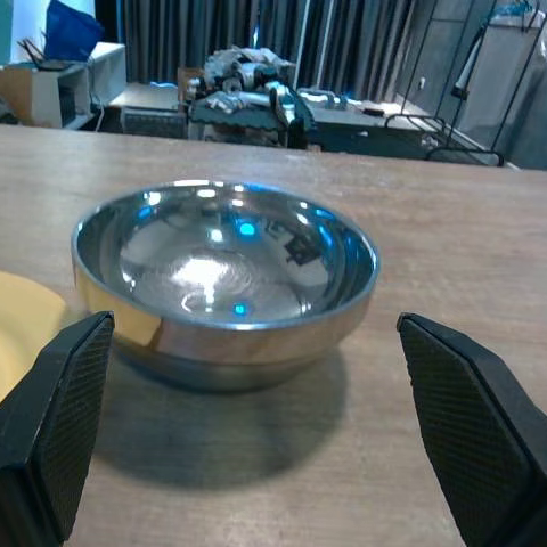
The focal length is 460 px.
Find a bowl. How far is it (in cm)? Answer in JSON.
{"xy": [231, 284], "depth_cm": 29.0}
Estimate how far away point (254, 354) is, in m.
0.196
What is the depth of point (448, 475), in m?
0.085
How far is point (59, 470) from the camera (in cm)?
7.2
